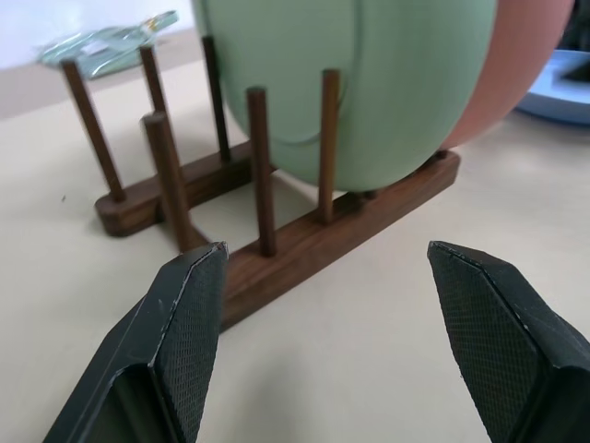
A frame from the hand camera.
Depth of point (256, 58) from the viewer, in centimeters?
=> about 19.1 centimeters
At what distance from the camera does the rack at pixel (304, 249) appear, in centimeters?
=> about 18.0 centimeters
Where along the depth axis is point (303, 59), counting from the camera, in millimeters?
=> about 165 millimeters
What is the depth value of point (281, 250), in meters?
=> about 0.179 meters
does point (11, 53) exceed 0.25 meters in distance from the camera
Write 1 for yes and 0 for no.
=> 1
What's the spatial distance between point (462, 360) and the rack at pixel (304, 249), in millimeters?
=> about 102 millimeters
